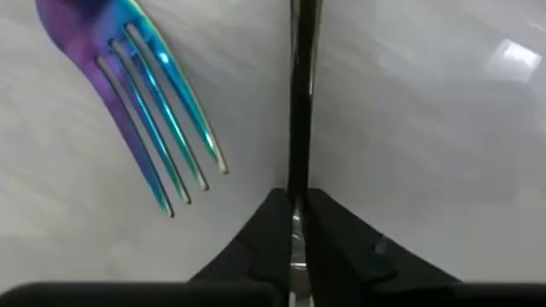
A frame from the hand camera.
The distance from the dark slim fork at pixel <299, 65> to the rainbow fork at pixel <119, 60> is 4.6 centimeters.
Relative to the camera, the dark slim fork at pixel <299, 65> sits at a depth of 9.3 centimeters.
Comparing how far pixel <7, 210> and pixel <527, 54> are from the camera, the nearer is pixel <527, 54>.
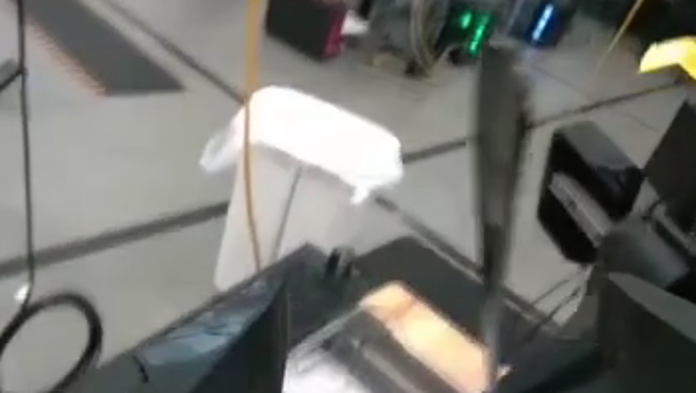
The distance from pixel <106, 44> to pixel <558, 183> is 347.0 centimeters.
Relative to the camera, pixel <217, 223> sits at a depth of 234.4 centimeters.
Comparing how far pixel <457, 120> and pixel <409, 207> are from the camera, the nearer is pixel <409, 207>.
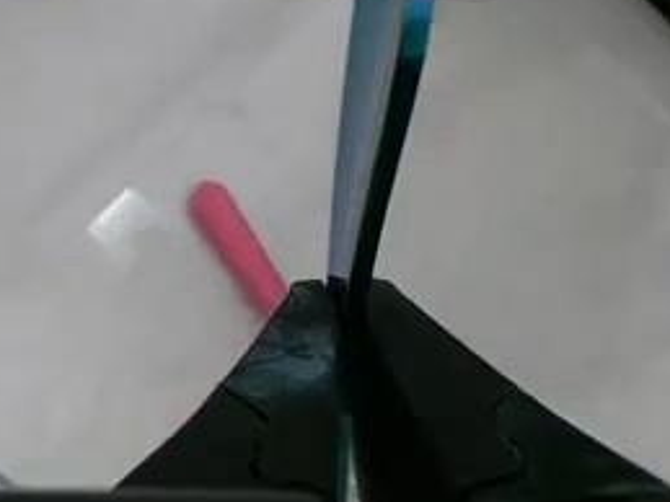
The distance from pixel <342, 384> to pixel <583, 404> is 40.0 centimeters.
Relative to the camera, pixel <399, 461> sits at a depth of 7.7 centimeters.
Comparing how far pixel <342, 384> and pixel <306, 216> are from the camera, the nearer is pixel <342, 384>.
